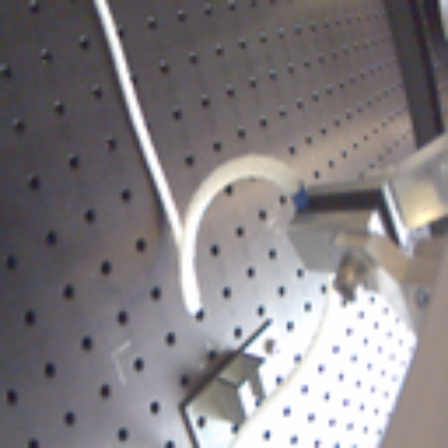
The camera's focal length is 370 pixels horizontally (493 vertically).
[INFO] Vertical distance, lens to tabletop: 204 mm
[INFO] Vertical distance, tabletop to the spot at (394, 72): 0 mm
